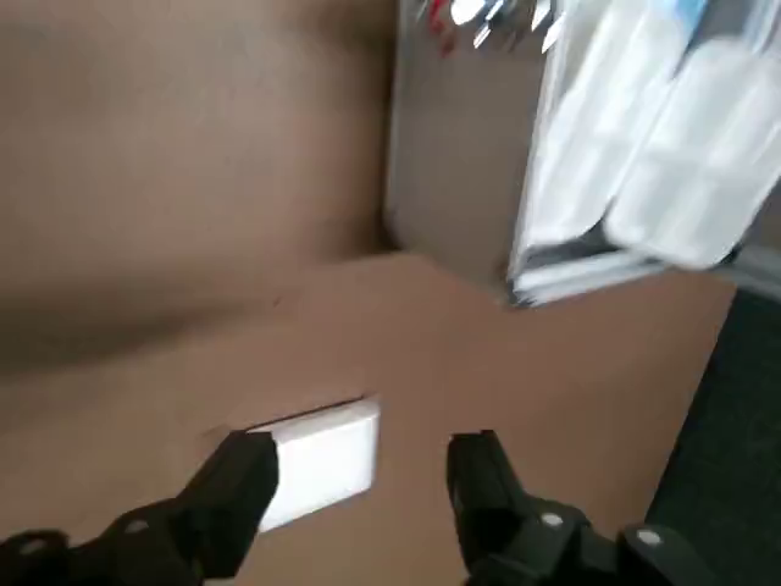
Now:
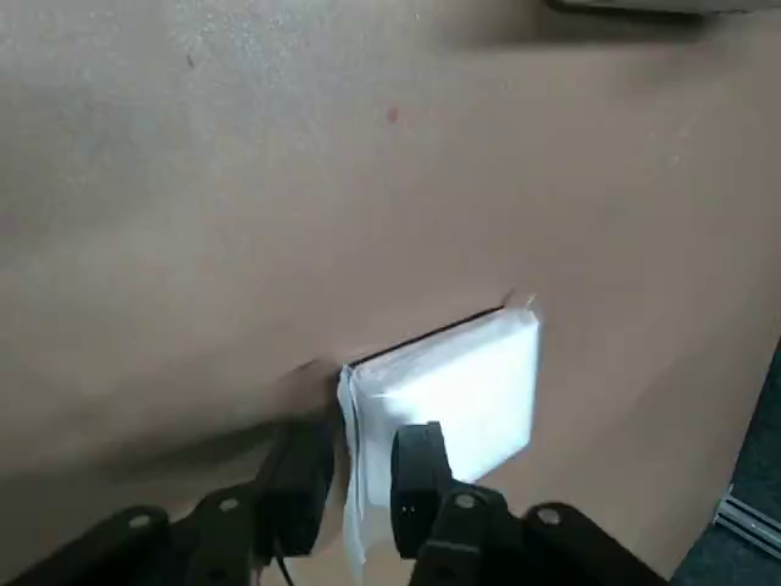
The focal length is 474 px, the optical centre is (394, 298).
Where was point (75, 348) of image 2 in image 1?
[87, 416]
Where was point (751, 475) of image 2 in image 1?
hidden
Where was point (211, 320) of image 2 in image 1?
[158, 404]
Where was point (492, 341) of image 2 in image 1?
[337, 424]
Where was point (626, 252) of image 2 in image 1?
[477, 362]
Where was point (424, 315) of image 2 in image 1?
[296, 403]
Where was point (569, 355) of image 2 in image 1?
[424, 430]
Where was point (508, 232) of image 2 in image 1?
[363, 355]
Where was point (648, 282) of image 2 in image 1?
[504, 382]
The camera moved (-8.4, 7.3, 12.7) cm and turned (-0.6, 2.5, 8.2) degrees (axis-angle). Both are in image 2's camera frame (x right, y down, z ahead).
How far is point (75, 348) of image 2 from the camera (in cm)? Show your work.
Match in image 1: (87, 416)
Lens distortion: small
With the camera's turn undone = (87, 416) rotated by (0.6, -2.5, -8.2) degrees = (78, 459)
Shift in y = 459 - 348 = 111 px
Pixels from centre = 459 - 298 = 161 px
Depth = (focal length × move down - pixels from centre × move ahead) / shift = (474 × 7.3 - 161 × 12.7) / 111 = (3460.2 - 2044.7) / 111 = 1415.5 / 111 = 12.8 cm
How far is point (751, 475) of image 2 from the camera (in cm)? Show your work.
Match in image 1: hidden, so can't triangulate
Depth by eye ≈ 80.4 cm
